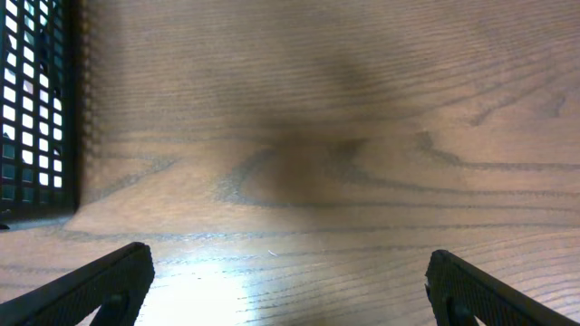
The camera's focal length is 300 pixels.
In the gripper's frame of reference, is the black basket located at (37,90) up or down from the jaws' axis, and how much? up by 32 millimeters
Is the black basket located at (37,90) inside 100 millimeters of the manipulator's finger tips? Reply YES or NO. NO
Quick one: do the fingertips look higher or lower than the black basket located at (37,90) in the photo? lower
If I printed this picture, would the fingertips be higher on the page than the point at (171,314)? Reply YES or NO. YES
